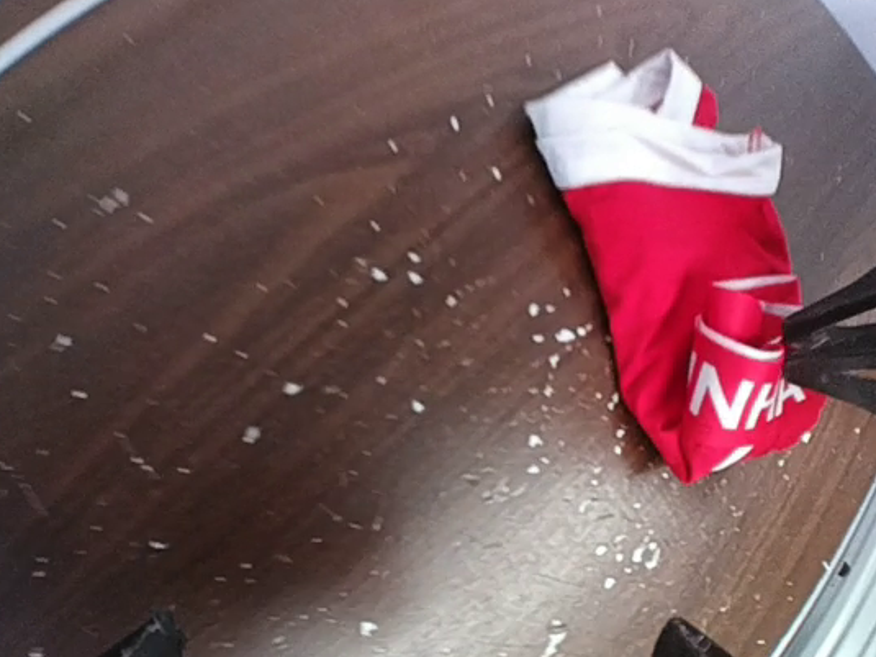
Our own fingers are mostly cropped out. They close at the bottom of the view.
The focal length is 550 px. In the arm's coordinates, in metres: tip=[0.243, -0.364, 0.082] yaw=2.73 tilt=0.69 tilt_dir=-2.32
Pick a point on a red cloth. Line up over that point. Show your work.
Red cloth: at (672, 210)
Spot straight below the gripper: (362, 590)
Error right in the picture ~ 0.112 m
Error up in the picture ~ 0.131 m
Picture right, in the arm's axes = (cos(yaw), sin(yaw)) = (cos(2.73), sin(2.73)) = (-0.916, 0.400)
Picture up, in the arm's axes = (-sin(yaw), cos(yaw)) = (-0.400, -0.916)
Move = error right * picture right + error up * picture up = 0.112 * (-0.916, 0.400) + 0.131 * (-0.400, -0.916) = (-0.155, -0.075) m
Goal = tip + move = (0.243, -0.364) + (-0.155, -0.075) = (0.088, -0.439) m
Length of the move = sqrt((-0.155)**2 + (-0.075)**2) = 0.172 m
Already lined up (within 0.02 m)? 0.172 >= 0.02, so no
